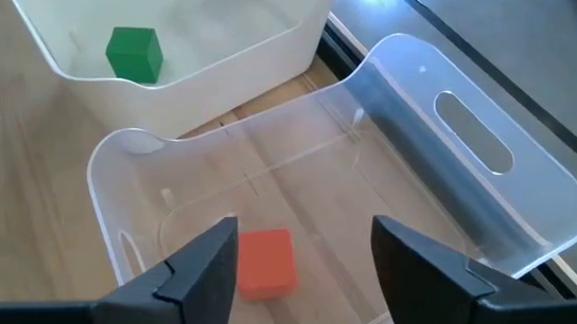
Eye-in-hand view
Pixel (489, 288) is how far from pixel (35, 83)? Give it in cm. 33.2 centimetres
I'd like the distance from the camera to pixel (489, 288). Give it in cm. 6.3 centimetres
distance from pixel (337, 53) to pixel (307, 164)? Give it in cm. 11.1 centimetres
